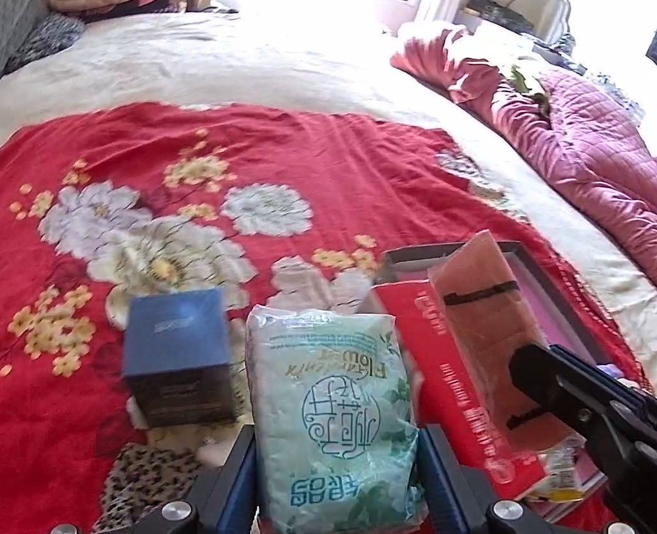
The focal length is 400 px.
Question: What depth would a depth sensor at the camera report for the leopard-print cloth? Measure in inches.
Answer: about 8.4 in

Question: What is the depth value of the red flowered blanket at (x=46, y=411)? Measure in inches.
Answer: about 9.1 in

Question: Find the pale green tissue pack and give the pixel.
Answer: (x=335, y=417)

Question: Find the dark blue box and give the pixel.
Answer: (x=178, y=356)

